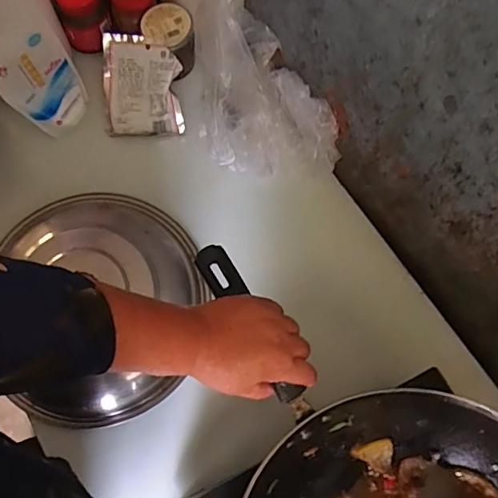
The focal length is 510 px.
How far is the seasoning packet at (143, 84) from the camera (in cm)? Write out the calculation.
Edge pixels: (140, 36), (140, 136)
Actual span ≈ 16.6 cm
Apparent span = 136 - 36 = 100 px
Distance = focal length × actual span / apparent span = 510 × 16.6 / 100 = 84.7 cm
